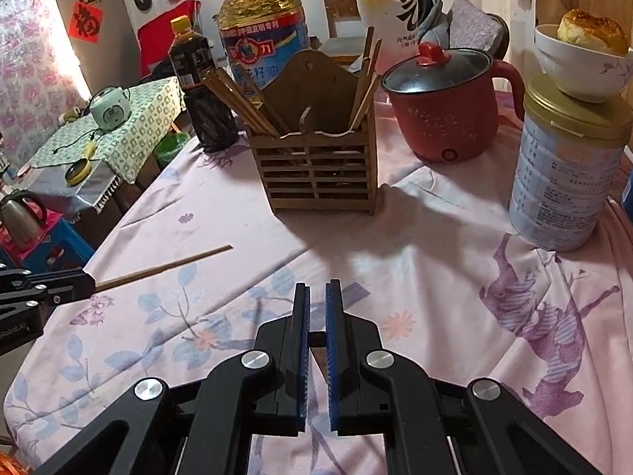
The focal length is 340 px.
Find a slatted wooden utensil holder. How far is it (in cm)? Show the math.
Position in the image: (313, 170)
Edge pixels: (260, 179), (376, 159)
Span in the image = √((376 − 260)² + (179 − 159)²) = 118 px
True span ≈ 14.8 cm
Depth = focal length × true span / span in the image = 340 × 14.8 / 118 = 42.6 cm
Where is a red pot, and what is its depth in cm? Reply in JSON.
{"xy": [442, 95], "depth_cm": 39.0}
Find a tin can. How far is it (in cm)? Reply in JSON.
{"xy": [572, 140], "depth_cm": 24.9}
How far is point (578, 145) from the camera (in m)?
0.247
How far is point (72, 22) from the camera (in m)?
1.910
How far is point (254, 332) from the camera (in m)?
0.333
